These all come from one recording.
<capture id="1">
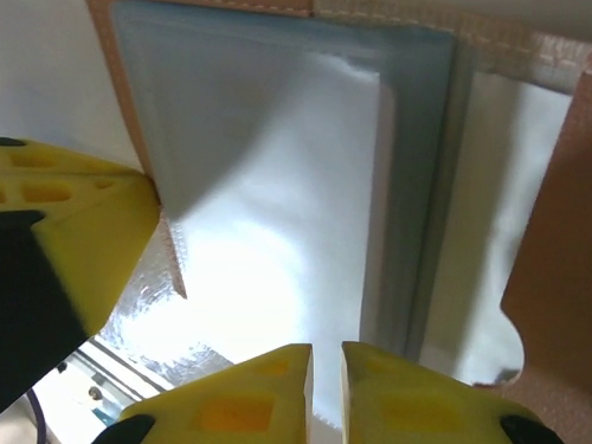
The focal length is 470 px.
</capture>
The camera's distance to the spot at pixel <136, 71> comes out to 10 cm.
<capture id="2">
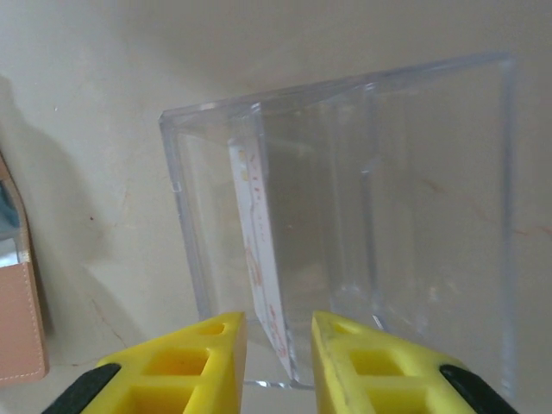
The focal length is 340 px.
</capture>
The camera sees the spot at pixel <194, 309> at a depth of 17 cm.
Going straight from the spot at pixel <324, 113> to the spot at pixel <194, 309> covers 12 cm.
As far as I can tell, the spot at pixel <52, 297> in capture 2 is 18 cm from the camera.
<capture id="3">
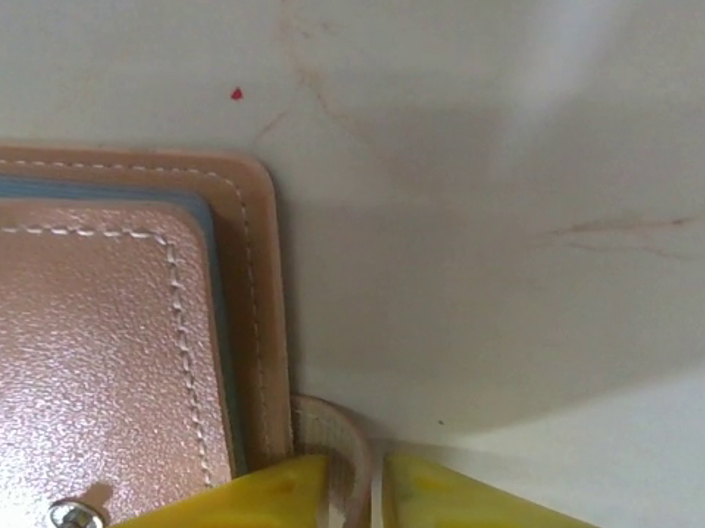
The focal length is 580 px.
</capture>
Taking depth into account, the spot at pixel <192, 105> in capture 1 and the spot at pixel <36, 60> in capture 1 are 8 cm apart.
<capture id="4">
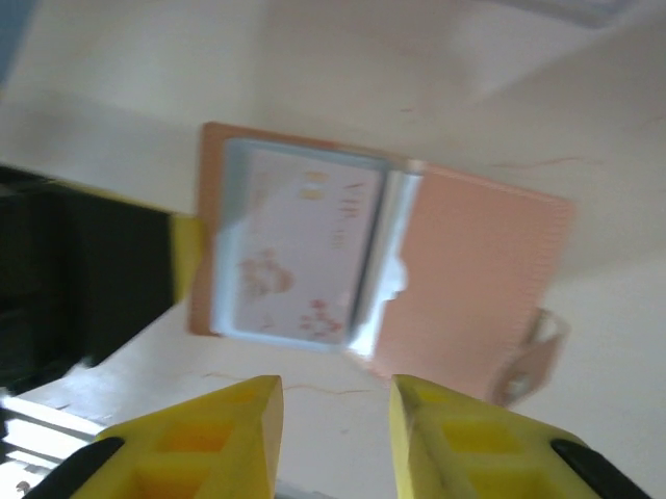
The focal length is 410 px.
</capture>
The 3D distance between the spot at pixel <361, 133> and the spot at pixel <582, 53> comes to 9 cm.
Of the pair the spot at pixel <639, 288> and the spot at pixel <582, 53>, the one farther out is the spot at pixel <639, 288>.
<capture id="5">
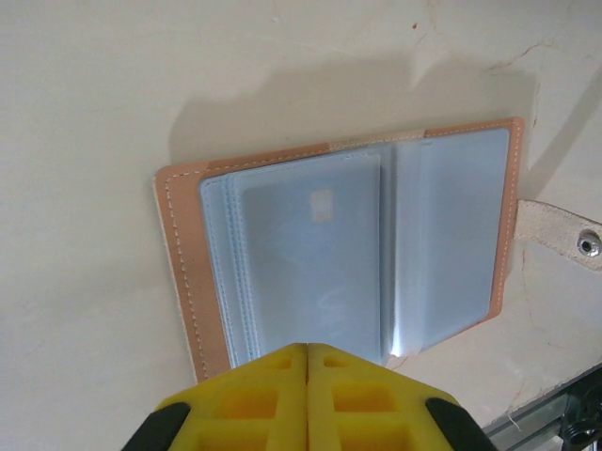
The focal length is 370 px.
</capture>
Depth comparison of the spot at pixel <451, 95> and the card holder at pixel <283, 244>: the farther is the spot at pixel <451, 95>.
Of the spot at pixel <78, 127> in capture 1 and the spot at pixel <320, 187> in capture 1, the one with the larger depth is the spot at pixel <78, 127> in capture 1.
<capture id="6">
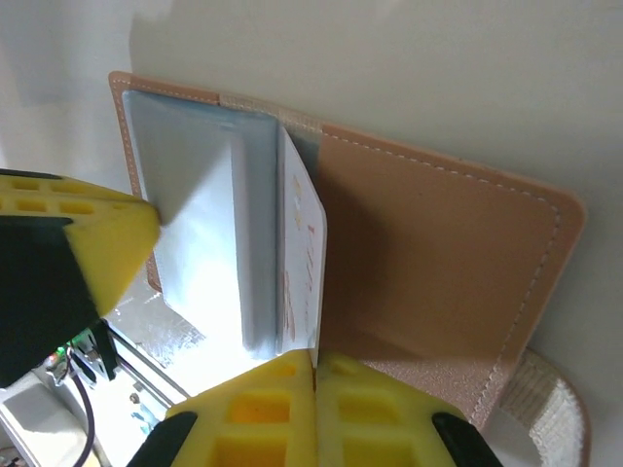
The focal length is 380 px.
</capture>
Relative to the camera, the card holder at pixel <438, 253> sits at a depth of 9 cm.
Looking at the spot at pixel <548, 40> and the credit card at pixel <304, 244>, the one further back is the credit card at pixel <304, 244>.
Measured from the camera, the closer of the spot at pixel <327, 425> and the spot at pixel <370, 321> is the spot at pixel <327, 425>.
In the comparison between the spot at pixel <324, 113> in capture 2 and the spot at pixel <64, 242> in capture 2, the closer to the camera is the spot at pixel <324, 113> in capture 2.
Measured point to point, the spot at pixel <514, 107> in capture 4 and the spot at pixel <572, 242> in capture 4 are 7 cm apart.
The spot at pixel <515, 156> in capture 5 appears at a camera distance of 17 cm.
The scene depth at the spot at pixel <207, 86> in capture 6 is 12 cm.
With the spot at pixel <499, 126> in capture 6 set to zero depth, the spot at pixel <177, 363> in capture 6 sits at 17 cm.
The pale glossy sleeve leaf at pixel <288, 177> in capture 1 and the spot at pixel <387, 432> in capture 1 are 4 cm apart.
